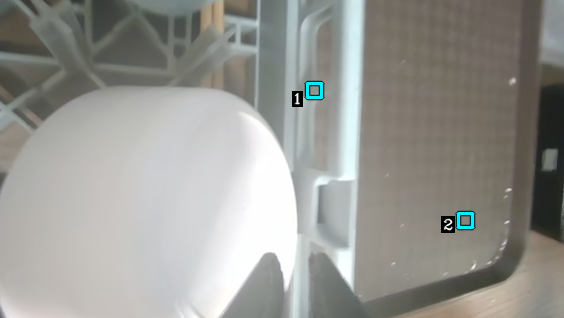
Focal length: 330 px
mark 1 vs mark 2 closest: Mark 1
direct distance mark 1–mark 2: 0.259 m
